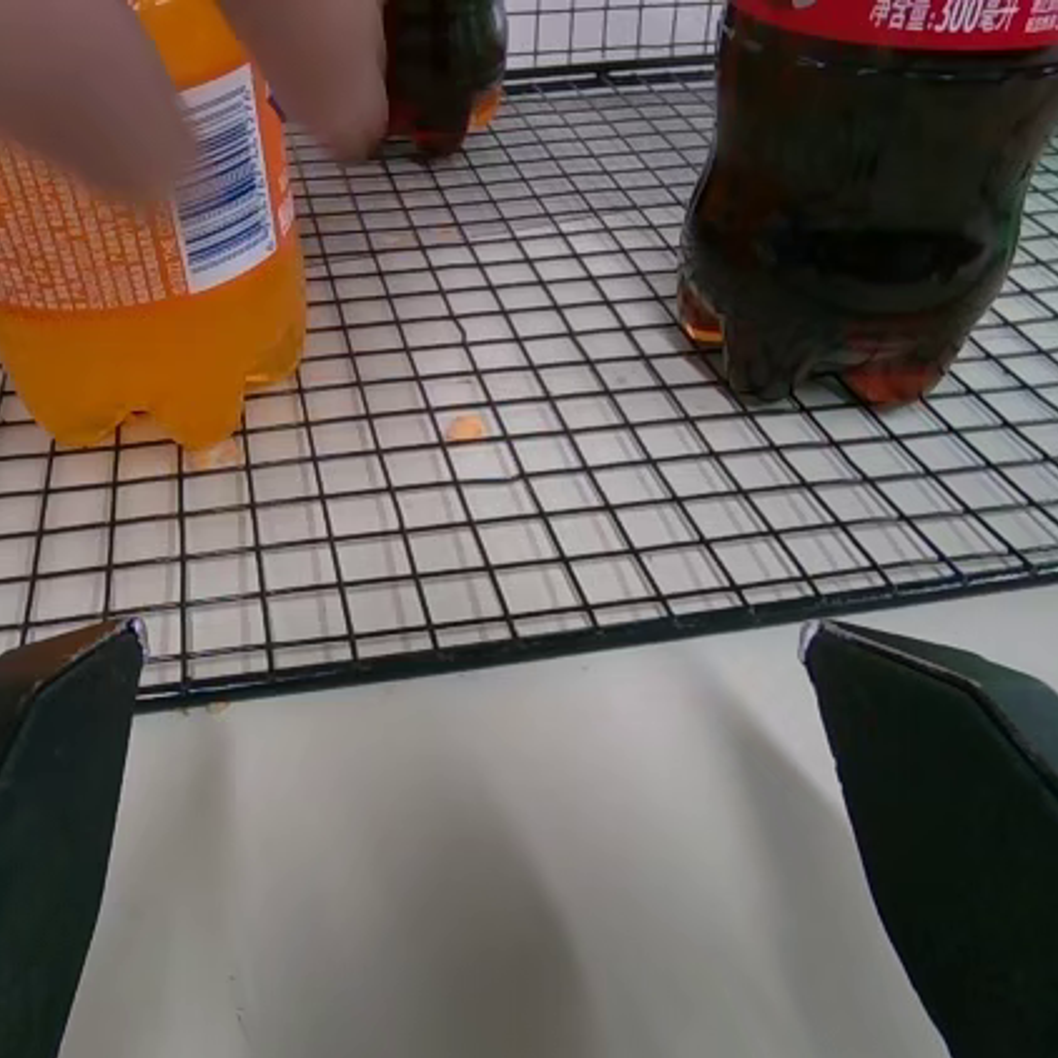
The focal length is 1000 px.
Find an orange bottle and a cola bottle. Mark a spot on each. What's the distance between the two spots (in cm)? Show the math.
Orange bottle: pixel (121, 251), depth ~ 16.6 cm
Cola bottle: pixel (901, 191), depth ~ 17.0 cm
Offset across the image ~ 13.4 cm
Depth offset = 17.0 - 16.6 = 0.4 cm
Total distance = sqrt(offset across the image**2 + depth offset**2) = sqrt(13.4**2 + 0.4**2) = 13.4 cm
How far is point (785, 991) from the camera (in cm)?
11.7
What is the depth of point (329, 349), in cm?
23.1
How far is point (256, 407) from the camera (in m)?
0.214
